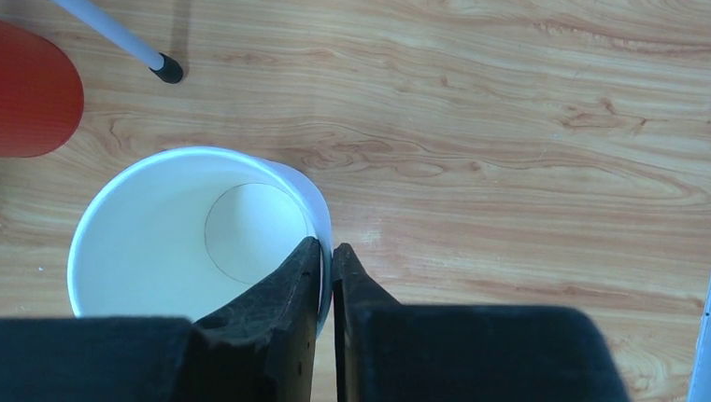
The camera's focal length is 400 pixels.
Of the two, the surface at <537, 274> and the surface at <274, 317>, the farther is the surface at <537, 274>.
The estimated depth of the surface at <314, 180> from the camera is 364mm.
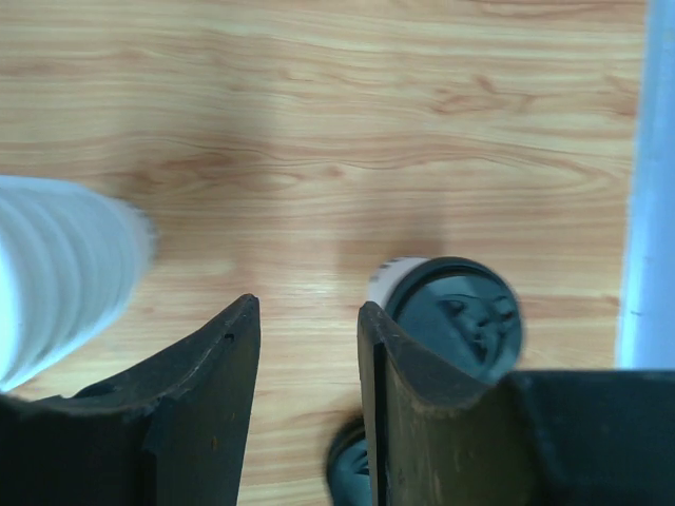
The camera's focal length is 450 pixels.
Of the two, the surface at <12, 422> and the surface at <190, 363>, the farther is the surface at <190, 363>.
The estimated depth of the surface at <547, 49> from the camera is 372mm.
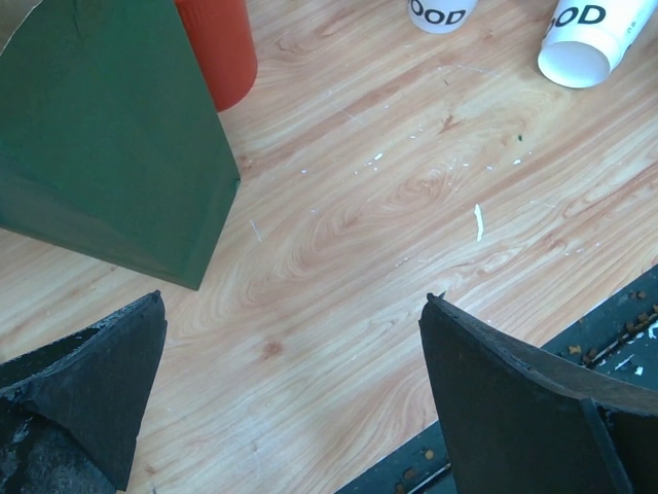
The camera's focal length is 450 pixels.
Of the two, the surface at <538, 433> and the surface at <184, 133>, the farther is the surface at <184, 133>.
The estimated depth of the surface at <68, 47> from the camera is 150mm.
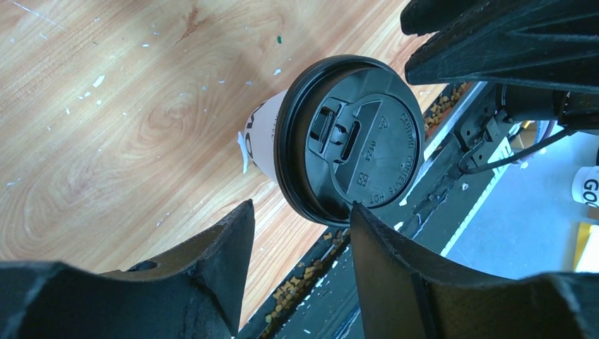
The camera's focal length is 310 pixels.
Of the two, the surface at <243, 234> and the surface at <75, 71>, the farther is the surface at <75, 71>.
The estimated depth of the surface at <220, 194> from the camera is 243mm.
